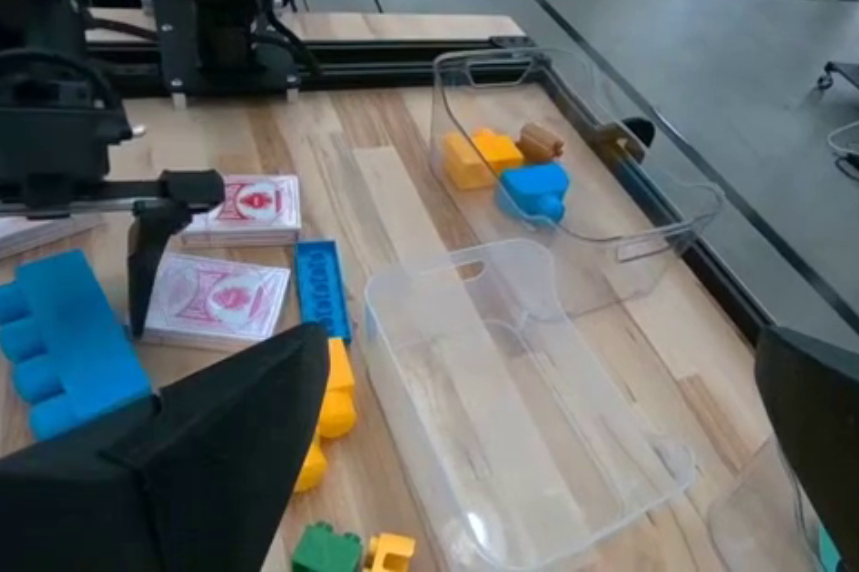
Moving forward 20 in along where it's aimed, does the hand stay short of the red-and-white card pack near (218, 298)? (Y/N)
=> N.
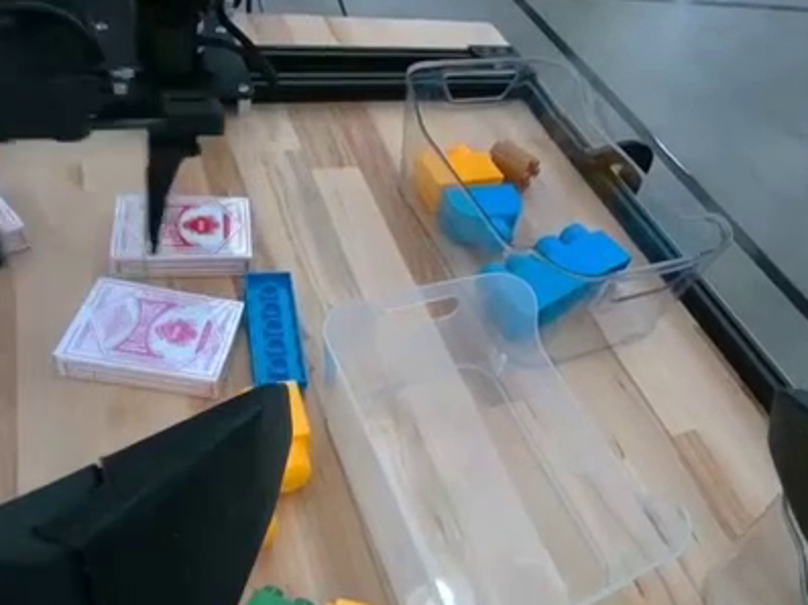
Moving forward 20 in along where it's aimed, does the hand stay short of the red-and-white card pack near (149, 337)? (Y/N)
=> N.
